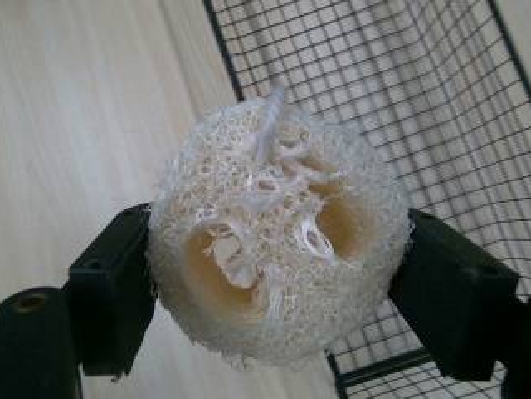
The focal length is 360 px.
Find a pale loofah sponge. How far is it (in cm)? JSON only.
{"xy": [279, 226], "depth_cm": 7.0}
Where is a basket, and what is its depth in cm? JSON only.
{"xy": [402, 67], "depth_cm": 27.0}
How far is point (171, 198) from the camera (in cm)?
7.1
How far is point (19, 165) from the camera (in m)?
0.29
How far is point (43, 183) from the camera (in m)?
0.28
